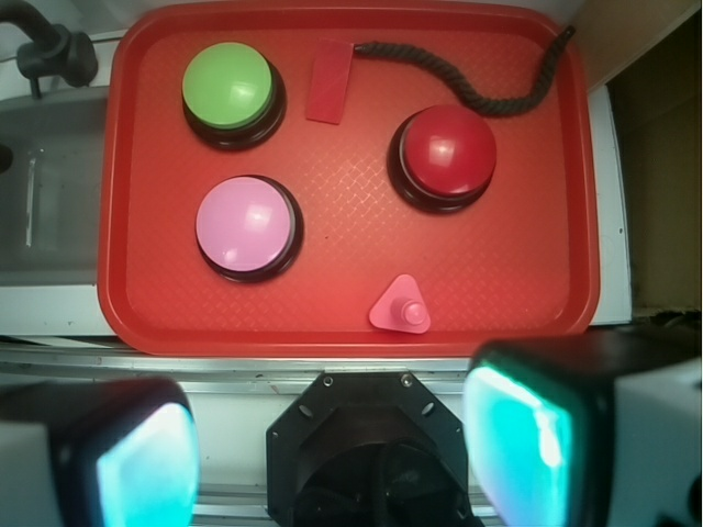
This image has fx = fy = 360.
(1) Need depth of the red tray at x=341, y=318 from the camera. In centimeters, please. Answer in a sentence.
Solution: The camera is separated from the red tray at x=341, y=318 by 29.2 centimeters.
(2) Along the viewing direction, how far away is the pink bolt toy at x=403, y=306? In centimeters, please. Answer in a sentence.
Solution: Along the camera's viewing axis, the pink bolt toy at x=403, y=306 is 27.7 centimeters out.
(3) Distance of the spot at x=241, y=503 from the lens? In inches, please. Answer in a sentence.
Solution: The spot at x=241, y=503 has a depth from the camera of 10.9 inches.
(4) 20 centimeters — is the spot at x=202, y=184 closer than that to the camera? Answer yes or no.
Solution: no
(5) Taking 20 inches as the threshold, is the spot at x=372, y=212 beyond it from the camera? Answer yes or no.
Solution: no
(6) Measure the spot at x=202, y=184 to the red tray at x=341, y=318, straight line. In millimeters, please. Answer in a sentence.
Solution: The red tray at x=341, y=318 lies at a distance from the spot at x=202, y=184 of about 159 millimeters.
